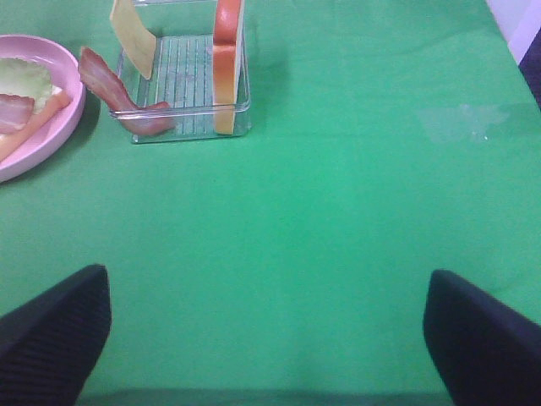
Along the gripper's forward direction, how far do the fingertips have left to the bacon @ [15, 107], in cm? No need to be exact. about 33 centimetres
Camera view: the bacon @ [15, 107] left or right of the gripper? left
